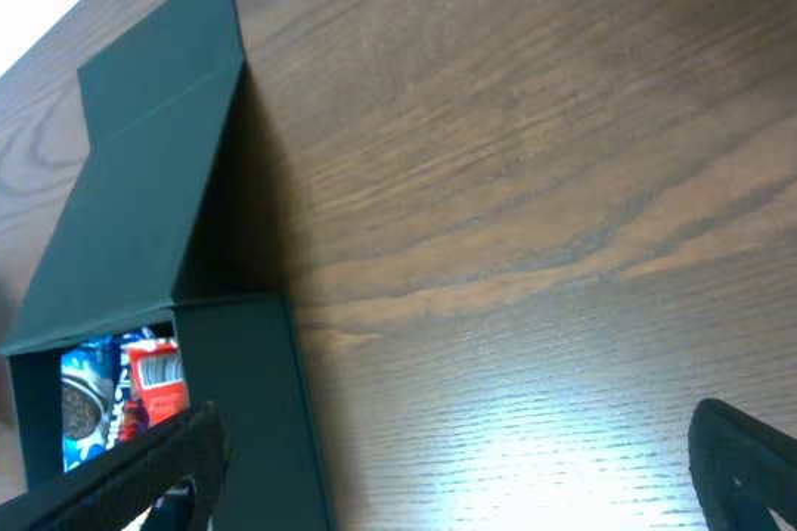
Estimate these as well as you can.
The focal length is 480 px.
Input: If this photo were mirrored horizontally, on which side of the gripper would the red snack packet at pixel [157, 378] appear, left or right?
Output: right
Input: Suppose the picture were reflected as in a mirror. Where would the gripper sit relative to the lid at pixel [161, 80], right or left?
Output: left
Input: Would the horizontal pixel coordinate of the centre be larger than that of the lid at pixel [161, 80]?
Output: yes
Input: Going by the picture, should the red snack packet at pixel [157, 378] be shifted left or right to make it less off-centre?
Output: right
